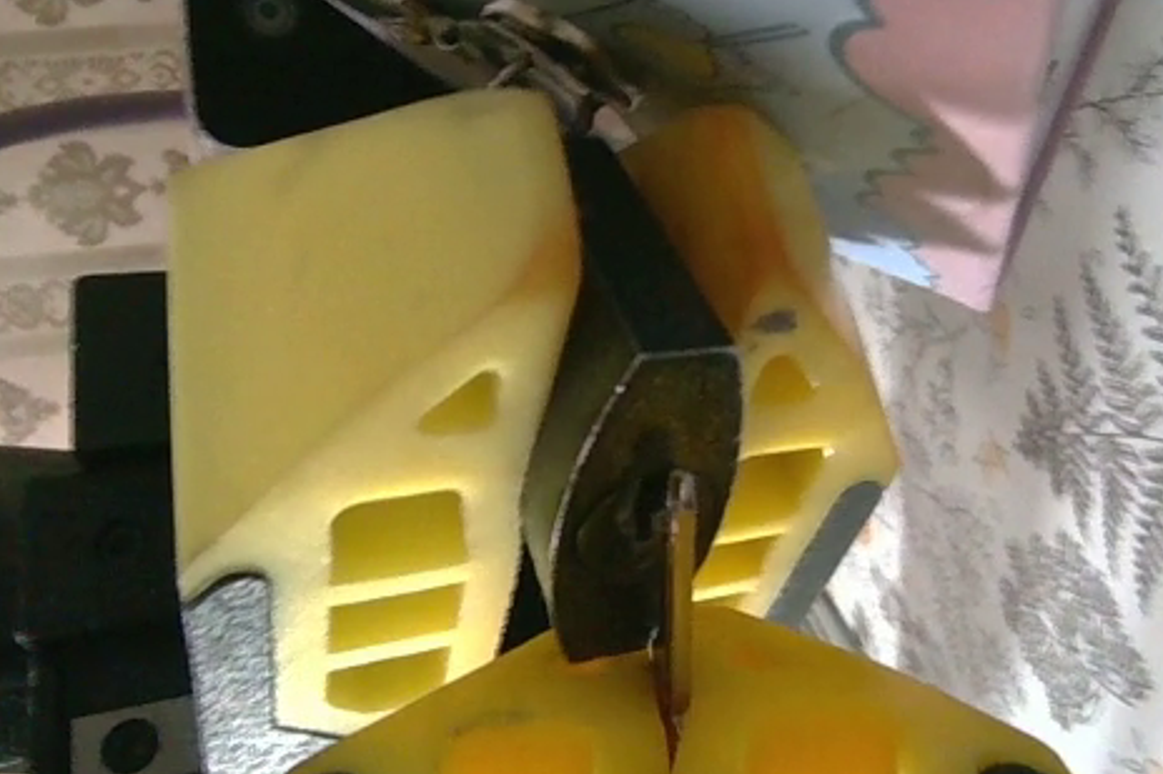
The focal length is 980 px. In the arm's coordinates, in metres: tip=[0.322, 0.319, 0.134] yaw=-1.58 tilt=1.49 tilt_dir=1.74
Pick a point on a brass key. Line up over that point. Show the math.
Brass key: pixel (672, 592)
Spot straight below the gripper: right of the picture
Error right in the picture: about 0.010 m, after correcting for the viewing angle (in raw pixels, the point is left of the landing spot)
Error up in the picture: about 0.021 m
Picture right, in the arm's axes = (cos(yaw), sin(yaw)) = (cos(-1.58), sin(-1.58)) = (-0.009, -1.000)
Picture up, in the arm's axes = (-sin(yaw), cos(yaw)) = (1.000, -0.009)
Move = error right * picture right + error up * picture up = 0.010 * (-0.009, -1.000) + 0.021 * (1.000, -0.009) = (0.021, -0.010) m
Target = tip + move = (0.322, 0.319) + (0.021, -0.010) = (0.343, 0.309) m
Length of the move = sqrt(0.021^2 + (-0.010)^2) = 0.023 m
Lined up before moving (within 0.02 m)? 0.023 >= 0.02, so no
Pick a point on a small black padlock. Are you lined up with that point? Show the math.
Small black padlock: pixel (645, 492)
Spot straight below the gripper: right of the picture
Error right in the picture: about 0.009 m, after correcting for the viewing angle (in raw pixels, the point is left of the landing spot)
Error up in the picture: about 0.032 m
Picture right, in the arm's axes = (cos(yaw), sin(yaw)) = (cos(-1.58), sin(-1.58)) = (-0.009, -1.000)
Picture up, in the arm's axes = (-sin(yaw), cos(yaw)) = (1.000, -0.009)
Move = error right * picture right + error up * picture up = 0.009 * (-0.009, -1.000) + 0.032 * (1.000, -0.009) = (0.032, -0.009) m
Target = tip + move = (0.322, 0.319) + (0.032, -0.009) = (0.354, 0.310) m
Length of the move = sqrt(0.032^2 + (-0.009)^2) = 0.033 m
Lined up (within 0.02 m)? 0.033 >= 0.02, so no
